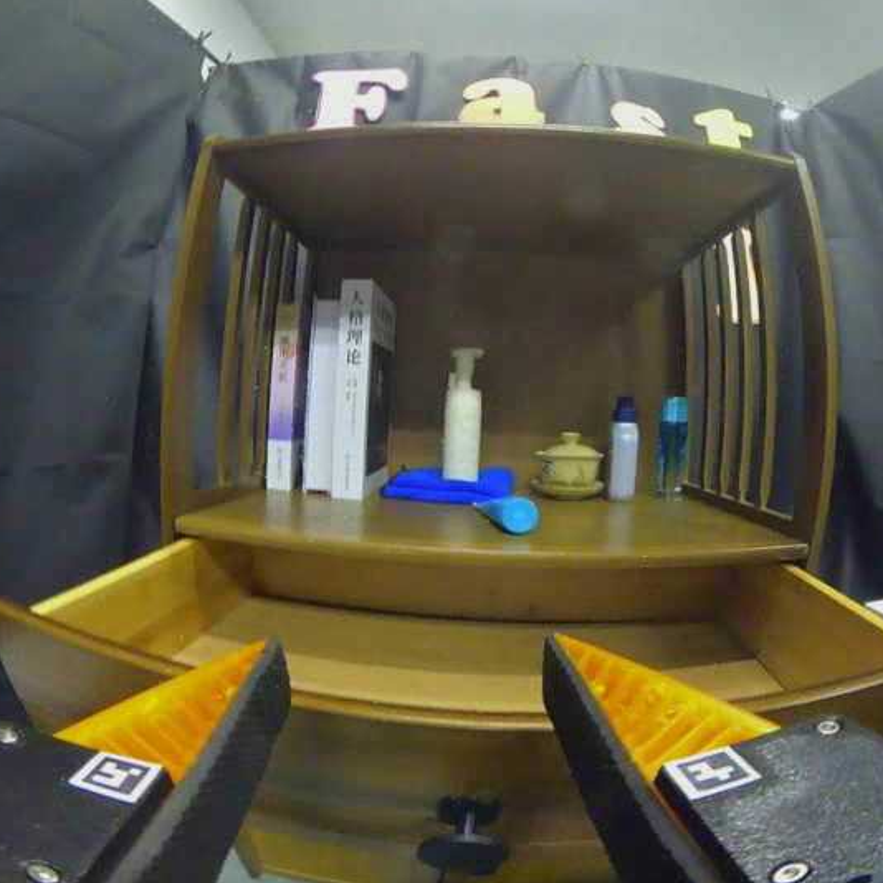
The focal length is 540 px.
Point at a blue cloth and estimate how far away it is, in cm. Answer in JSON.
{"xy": [415, 485], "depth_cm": 59.9}
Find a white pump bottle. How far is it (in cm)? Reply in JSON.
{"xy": [467, 407], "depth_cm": 62.9}
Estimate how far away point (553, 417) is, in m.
0.72
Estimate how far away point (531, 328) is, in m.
0.72
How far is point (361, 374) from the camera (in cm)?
57.5
